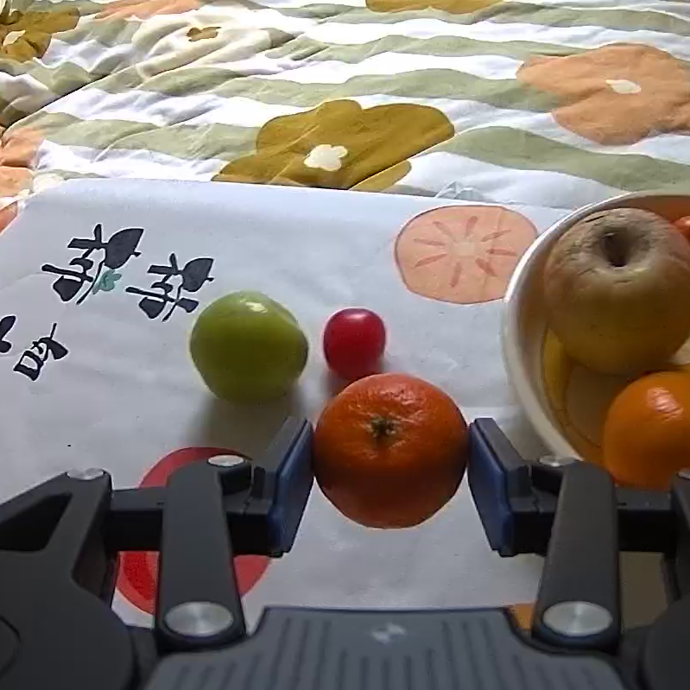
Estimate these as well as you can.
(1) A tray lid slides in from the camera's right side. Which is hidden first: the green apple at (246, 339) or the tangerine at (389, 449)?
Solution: the tangerine
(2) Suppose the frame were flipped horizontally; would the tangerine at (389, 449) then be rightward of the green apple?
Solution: no
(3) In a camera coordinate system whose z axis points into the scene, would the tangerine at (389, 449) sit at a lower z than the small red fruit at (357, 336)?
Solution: yes
